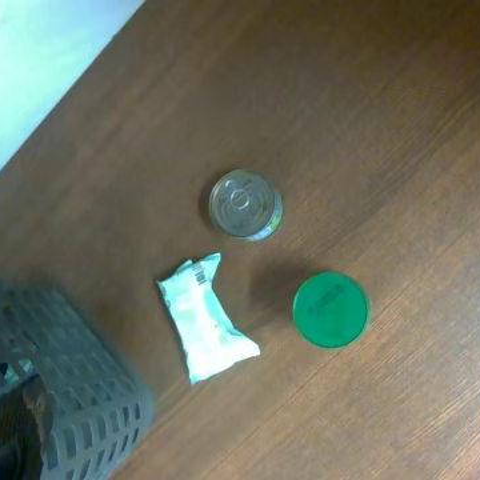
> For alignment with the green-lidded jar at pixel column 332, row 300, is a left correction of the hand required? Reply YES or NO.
NO.
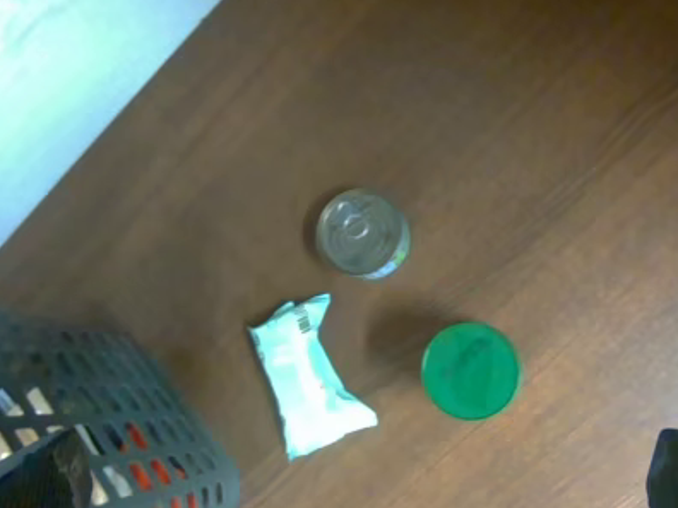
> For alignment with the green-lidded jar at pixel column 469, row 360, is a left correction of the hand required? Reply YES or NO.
NO.
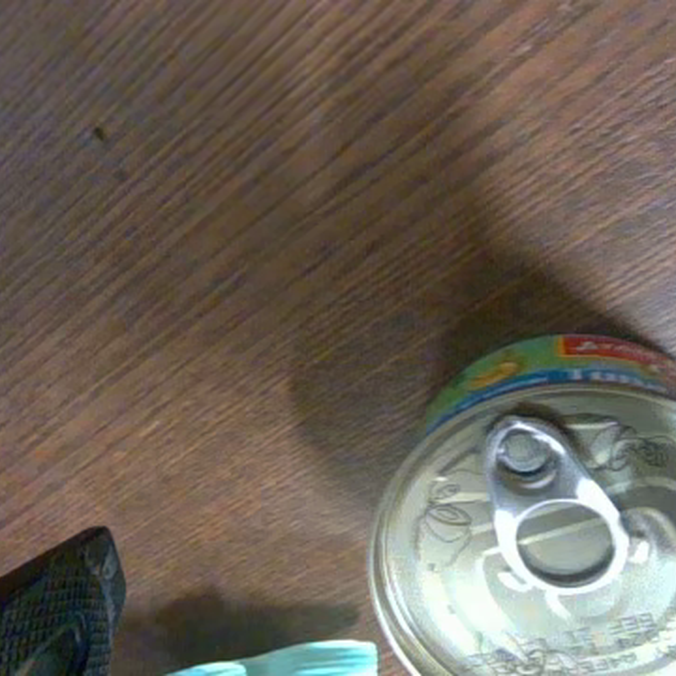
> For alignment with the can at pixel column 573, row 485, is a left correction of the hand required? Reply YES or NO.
NO.
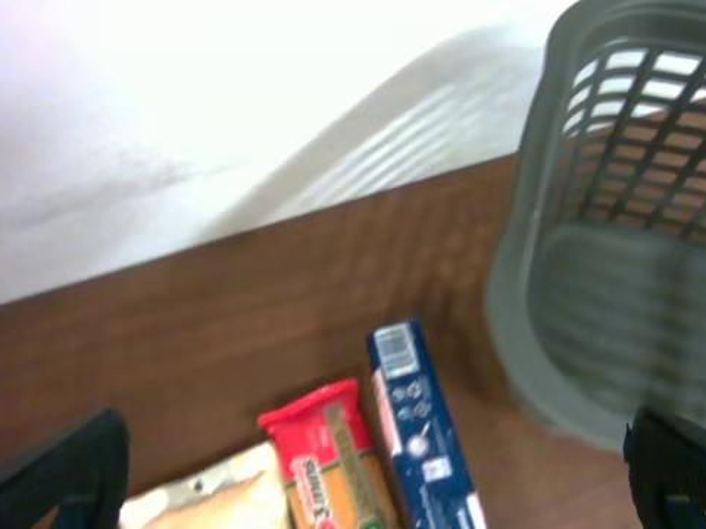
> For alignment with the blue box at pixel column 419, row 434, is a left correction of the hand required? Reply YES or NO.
NO.
